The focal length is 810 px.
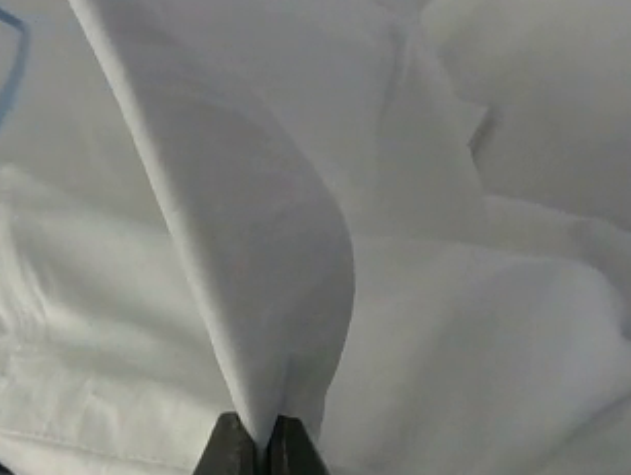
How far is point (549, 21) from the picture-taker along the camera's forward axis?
1.565 feet

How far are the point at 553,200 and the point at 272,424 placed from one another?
32.8cm

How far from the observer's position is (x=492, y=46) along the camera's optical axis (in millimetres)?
497

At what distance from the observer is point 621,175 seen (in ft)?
1.35

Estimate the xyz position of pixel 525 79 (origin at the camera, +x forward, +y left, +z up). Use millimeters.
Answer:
(472, -118, 88)

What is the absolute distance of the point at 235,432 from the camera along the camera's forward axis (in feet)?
0.42

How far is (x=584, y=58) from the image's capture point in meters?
0.45

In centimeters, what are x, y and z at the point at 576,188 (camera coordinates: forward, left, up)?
(42.6, -13.4, 2.4)

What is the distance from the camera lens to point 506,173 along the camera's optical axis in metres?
0.46

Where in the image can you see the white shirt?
(471, 340)

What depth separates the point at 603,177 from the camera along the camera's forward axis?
0.42 meters

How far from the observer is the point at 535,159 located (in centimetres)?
44.8
